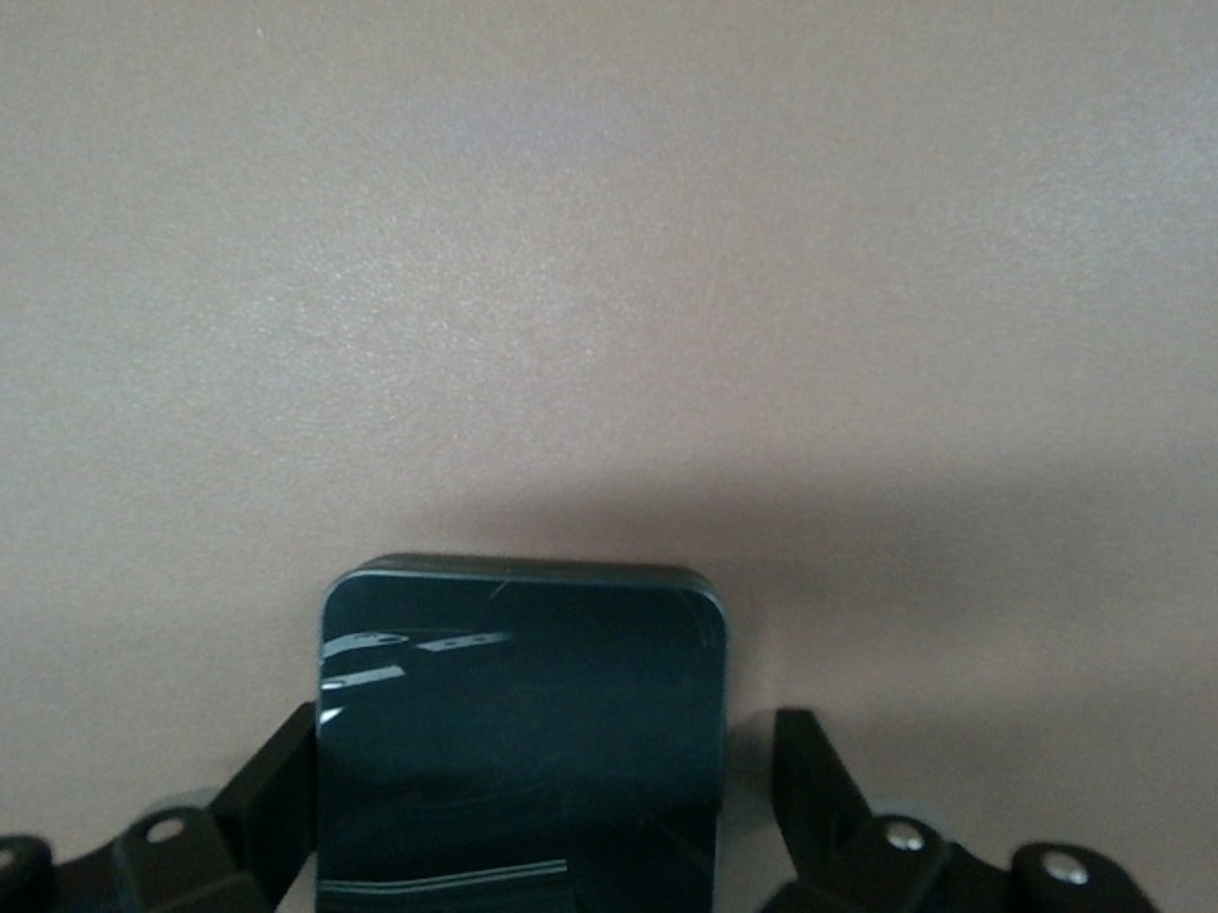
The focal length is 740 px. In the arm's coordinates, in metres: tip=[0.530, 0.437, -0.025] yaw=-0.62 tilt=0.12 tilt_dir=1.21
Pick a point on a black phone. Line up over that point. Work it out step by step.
Black phone: pixel (524, 744)
Where the gripper would land: (565, 727)
Gap right in the picture ≈ -0.004 m
Gap up in the picture ≈ 0.008 m (measured in the arm's xy plane; from this camera angle, the point appears below the landing spot)
Picture right, in the arm's axes = (cos(yaw), sin(yaw)) = (cos(-0.62), sin(-0.62)) = (0.814, -0.581)
Picture up, in the arm's axes = (-sin(yaw), cos(yaw)) = (0.581, 0.814)
Move = gap right × picture right + gap up × picture up = -0.004 × (0.814, -0.581) + 0.008 × (0.581, 0.814) = (0.001, 0.009) m
Goal = tip + move = (0.530, 0.437) + (0.001, 0.009) = (0.531, 0.446) m
Distance to move = √(0.001² + 0.009²) = 0.009 m
Already lined up (within 0.02 m)? 0.009 < 0.02, so yes
